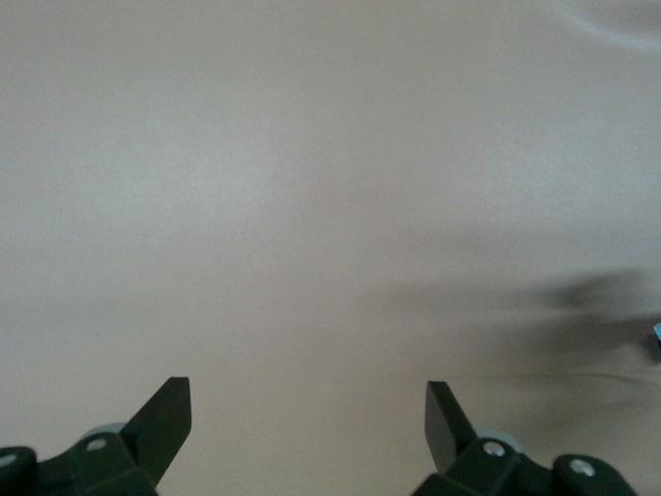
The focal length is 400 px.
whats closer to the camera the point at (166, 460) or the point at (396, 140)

the point at (166, 460)

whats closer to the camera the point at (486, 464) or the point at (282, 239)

the point at (486, 464)

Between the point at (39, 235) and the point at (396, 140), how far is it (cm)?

around 53.6 centimeters

